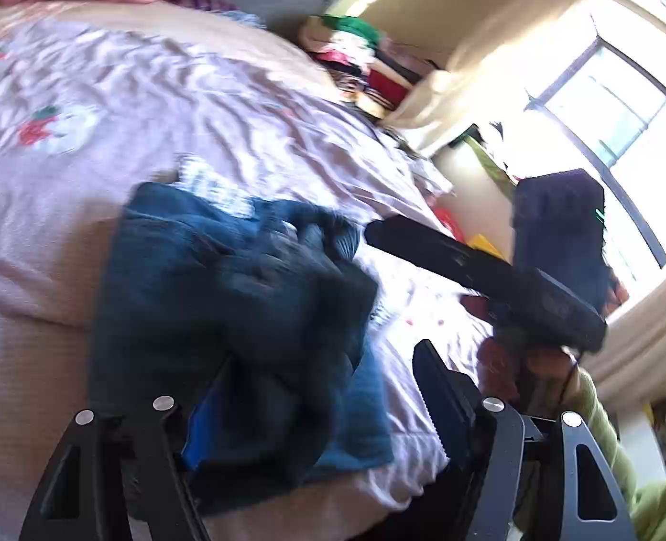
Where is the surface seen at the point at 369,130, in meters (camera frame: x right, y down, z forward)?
(0.093, -0.355, 0.682)

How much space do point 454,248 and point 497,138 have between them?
2.169 m

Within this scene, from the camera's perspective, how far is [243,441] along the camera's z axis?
0.109 m

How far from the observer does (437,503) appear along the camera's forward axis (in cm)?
21.1

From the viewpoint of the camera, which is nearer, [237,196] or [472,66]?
[237,196]

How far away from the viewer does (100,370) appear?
97mm

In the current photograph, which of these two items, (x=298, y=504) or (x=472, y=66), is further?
(x=472, y=66)

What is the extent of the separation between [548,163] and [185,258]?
2520 mm

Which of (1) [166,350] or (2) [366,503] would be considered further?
(2) [366,503]

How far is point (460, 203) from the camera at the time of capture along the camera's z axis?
66.90 inches

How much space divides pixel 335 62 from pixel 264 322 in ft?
5.639

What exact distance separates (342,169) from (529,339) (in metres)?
0.369

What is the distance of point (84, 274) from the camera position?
4.96 inches

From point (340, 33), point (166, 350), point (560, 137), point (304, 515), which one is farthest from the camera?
point (560, 137)

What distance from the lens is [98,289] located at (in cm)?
12.9

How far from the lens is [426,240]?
0.125 meters

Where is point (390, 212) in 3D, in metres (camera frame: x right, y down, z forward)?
(0.082, -0.082, 0.409)

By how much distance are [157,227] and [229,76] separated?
0.507 metres

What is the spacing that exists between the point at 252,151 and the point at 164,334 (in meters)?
0.271

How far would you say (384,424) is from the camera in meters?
0.185

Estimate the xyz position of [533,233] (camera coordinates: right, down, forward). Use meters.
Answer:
(0.144, -0.026, 0.175)

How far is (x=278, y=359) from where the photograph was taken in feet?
0.382

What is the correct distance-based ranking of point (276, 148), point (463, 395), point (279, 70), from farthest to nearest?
1. point (279, 70)
2. point (276, 148)
3. point (463, 395)
